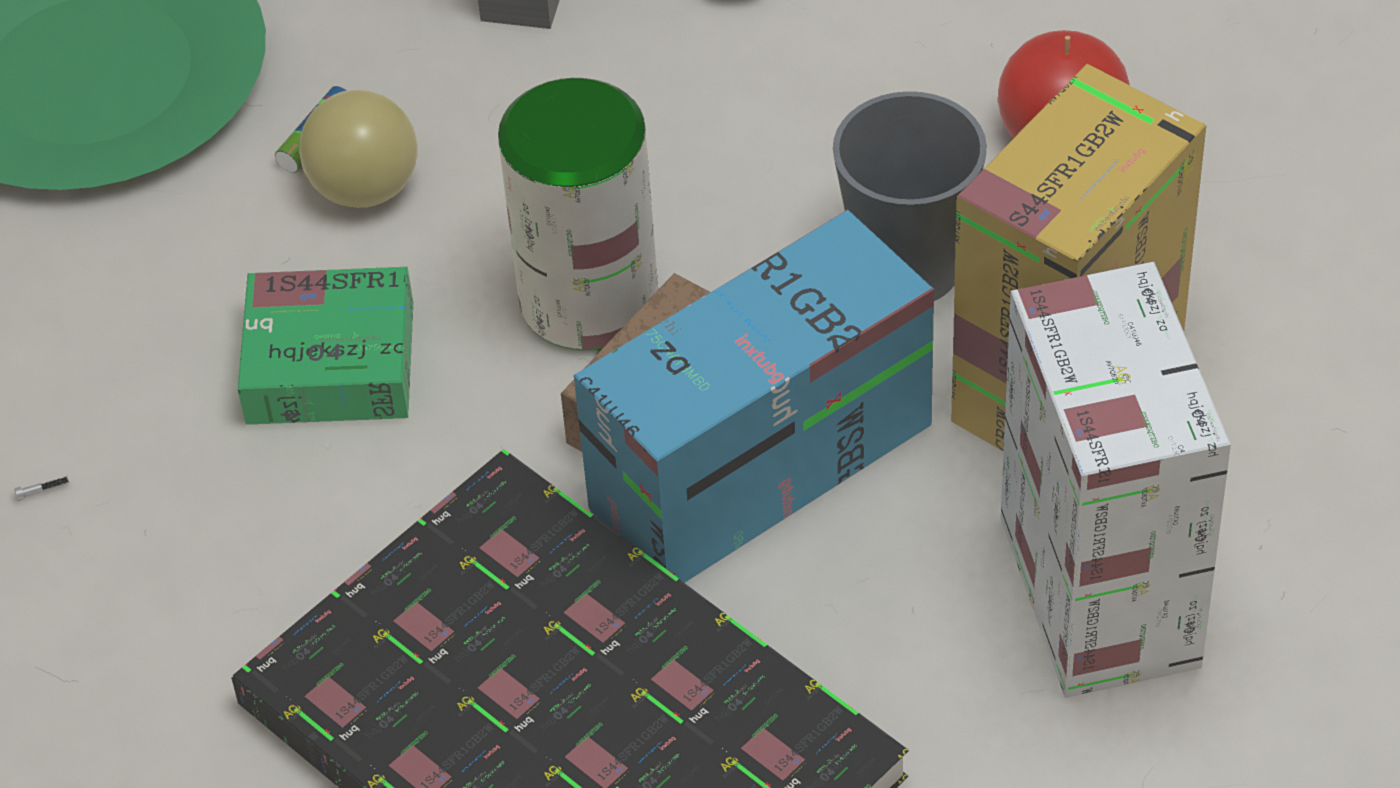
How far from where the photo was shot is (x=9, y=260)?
164.0 centimetres

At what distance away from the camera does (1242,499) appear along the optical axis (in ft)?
4.985

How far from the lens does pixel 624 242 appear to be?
1.537 m

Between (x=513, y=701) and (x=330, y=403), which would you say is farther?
(x=330, y=403)

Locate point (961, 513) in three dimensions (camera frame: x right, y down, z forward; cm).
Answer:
(11.7, 5.4, 152.1)

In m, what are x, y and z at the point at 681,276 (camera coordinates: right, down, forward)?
(-0.009, -0.056, 1.616)

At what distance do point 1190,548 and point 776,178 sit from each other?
1.154 feet

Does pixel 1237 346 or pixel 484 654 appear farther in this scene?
pixel 1237 346

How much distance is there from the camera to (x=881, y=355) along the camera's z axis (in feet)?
4.873

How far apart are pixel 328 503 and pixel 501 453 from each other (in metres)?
0.083

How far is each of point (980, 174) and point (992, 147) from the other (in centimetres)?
22.3

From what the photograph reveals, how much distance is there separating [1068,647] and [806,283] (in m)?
0.197

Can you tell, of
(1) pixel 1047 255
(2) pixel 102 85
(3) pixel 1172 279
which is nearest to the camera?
(1) pixel 1047 255

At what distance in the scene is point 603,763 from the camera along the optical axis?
1421 millimetres

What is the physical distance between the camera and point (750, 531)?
1510mm

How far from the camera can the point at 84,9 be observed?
174.1cm

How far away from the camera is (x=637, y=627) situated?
4.803ft
